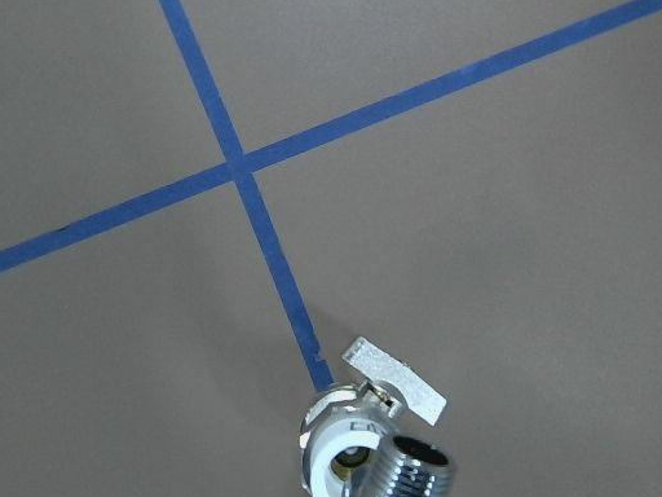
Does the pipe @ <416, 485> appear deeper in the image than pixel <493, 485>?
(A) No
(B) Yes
(A)
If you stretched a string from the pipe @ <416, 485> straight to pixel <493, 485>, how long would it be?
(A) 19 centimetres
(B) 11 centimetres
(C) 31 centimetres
(A)
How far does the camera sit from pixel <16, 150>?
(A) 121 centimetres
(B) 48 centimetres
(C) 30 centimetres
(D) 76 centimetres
(C)
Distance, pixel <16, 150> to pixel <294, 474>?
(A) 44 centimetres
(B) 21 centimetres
(B)
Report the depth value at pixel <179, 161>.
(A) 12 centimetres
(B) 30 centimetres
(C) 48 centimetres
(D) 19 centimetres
(B)
